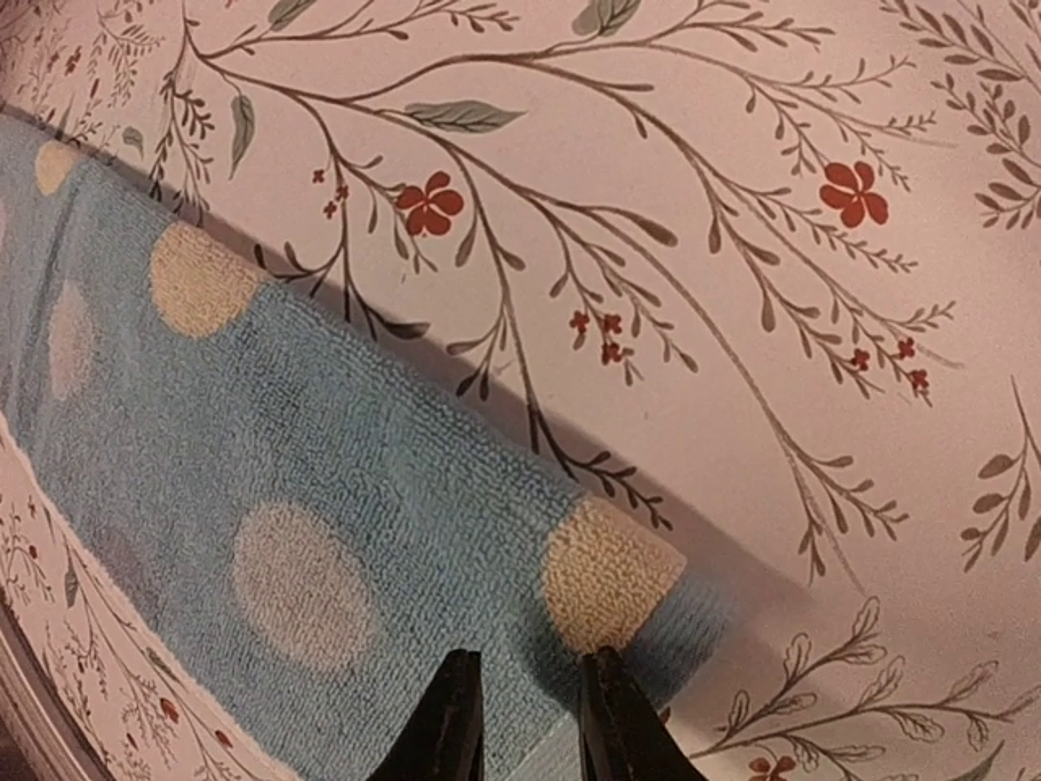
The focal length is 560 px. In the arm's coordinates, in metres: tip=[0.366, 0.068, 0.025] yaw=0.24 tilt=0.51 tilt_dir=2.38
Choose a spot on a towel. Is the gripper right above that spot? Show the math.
Towel: at (326, 456)
Going straight down, the gripper lands at: (542, 650)
Offset right in the image ≈ -0.051 m
Offset up in the image ≈ 0.037 m
Image right, in the arm's axes = (cos(yaw), sin(yaw)) = (cos(0.24), sin(0.24)) = (0.971, 0.238)
Image up, in the arm's axes = (-sin(yaw), cos(yaw)) = (-0.238, 0.971)
Move = offset right * image right + offset up * image up = -0.051 * (0.971, 0.238) + 0.037 * (-0.238, 0.971) = (-0.058, 0.024) m
Target = tip + move = (0.366, 0.068) + (-0.058, 0.024) = (0.308, 0.092) m
Distance to move = sqrt((-0.058)^2 + 0.024^2) = 0.063 m
Lined up (within 0.02 m)? 0.063 >= 0.02, so no
